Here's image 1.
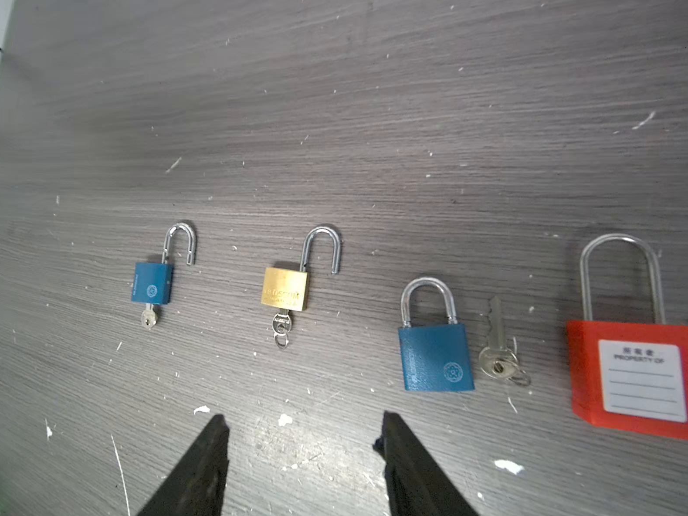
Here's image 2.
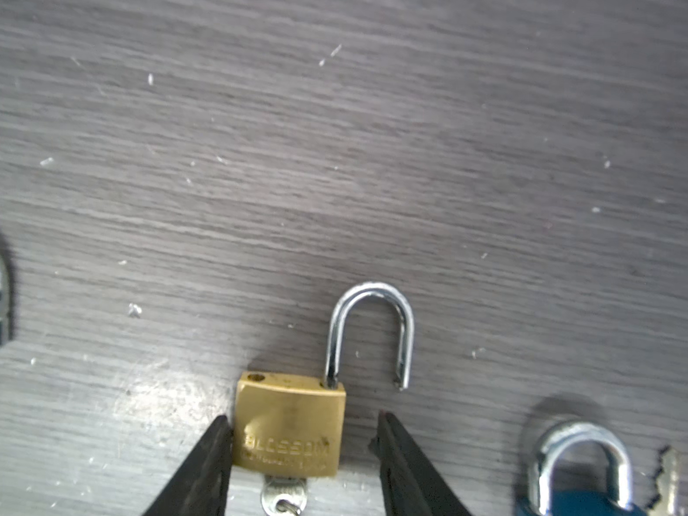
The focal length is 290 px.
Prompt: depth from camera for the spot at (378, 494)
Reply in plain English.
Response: Around 4.1 inches.

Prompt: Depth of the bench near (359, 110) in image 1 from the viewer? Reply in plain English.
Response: Close to 9.0 inches.

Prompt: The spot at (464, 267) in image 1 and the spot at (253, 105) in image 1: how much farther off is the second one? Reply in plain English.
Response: The gap is 2.5 inches.

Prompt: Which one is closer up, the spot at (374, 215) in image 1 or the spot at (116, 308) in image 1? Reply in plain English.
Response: Pretty sure it's the spot at (374, 215) in image 1.

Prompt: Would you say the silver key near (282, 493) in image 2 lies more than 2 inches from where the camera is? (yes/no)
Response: Yes.

